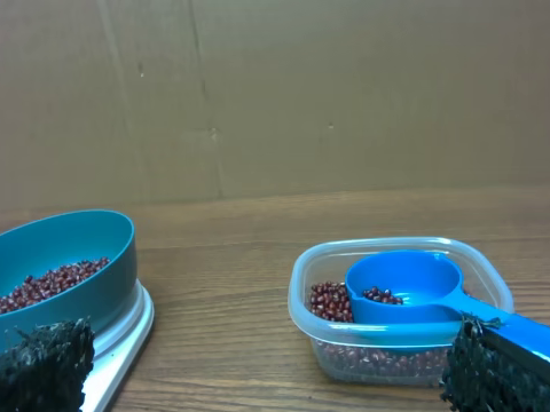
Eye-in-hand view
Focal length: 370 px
- forward gap from the fingertips along the tool axis to the blue scoop: 19.7 cm
- the scale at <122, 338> distance from lens: 33.3 cm
- claw tip to the bowl at <68, 238> distance: 38.4 cm
- the scale lateral side relative to the gripper: left
- the blue scoop horizontal side vs hand: right
